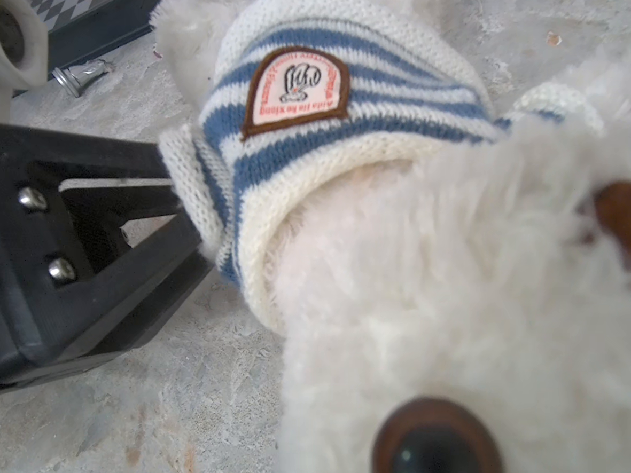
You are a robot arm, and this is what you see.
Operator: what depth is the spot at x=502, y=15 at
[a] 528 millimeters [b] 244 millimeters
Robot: b
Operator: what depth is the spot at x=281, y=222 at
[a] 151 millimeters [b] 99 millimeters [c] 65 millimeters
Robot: b
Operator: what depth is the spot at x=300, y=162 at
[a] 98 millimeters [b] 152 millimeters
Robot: a
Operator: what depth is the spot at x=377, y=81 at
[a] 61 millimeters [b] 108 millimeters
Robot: b
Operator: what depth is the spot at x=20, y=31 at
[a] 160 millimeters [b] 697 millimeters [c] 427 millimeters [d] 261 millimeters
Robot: a
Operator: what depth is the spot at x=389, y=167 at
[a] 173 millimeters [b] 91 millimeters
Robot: b
